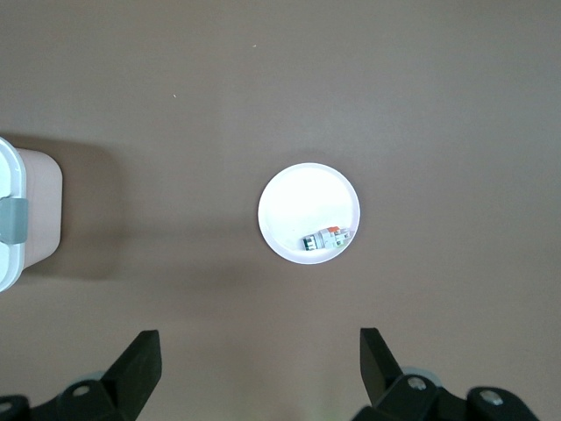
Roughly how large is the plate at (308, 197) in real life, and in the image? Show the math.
Physical size ~ 18.6 cm
Opposite edges: (258, 213), (359, 213)
Apparent size = 359 - 258 = 101 px
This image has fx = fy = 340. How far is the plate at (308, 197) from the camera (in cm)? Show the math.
Depth = focal length * physical size / apparent size = 340 * 18.6 / 101 = 62.6 cm
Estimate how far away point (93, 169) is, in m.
0.616
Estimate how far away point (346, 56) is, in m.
0.604
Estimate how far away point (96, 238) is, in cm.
63.0
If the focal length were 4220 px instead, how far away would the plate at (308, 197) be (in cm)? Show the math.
Depth = focal length * physical size / apparent size = 4220 * 18.6 / 101 = 777.1 cm
